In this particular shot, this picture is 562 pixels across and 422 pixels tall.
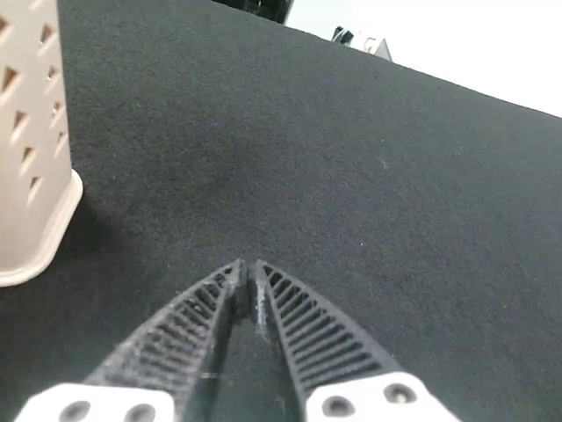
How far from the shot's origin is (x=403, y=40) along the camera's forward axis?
1.194 metres

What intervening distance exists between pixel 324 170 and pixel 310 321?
19.8cm

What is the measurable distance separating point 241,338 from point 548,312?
21.1 centimetres

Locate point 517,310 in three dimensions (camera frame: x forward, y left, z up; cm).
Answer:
(26.0, -15.7, -6.8)

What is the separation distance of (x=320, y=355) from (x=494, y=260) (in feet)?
0.792

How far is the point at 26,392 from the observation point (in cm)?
15.8

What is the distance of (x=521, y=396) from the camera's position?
8.72 inches

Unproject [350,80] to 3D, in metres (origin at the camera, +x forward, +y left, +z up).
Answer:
(0.393, -0.073, 0.124)

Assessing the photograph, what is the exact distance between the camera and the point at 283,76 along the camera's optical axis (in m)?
0.356

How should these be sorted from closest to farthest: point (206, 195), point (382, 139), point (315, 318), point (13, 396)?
point (315, 318) → point (13, 396) → point (206, 195) → point (382, 139)

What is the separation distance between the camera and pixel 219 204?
0.243 m

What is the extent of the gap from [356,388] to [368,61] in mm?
418

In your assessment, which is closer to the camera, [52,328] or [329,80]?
[52,328]

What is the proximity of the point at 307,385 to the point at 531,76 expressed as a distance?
1303 mm

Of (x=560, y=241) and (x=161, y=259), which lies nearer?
(x=161, y=259)

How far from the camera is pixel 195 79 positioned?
310 mm

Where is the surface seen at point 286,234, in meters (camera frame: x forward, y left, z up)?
(0.244, -0.006, -0.017)

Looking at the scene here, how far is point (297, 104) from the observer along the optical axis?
336mm

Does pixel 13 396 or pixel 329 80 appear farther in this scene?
pixel 329 80

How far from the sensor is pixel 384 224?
0.273m

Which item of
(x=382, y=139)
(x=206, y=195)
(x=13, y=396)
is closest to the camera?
(x=13, y=396)

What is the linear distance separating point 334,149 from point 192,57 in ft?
0.454

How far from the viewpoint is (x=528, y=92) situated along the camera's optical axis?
3.743 feet
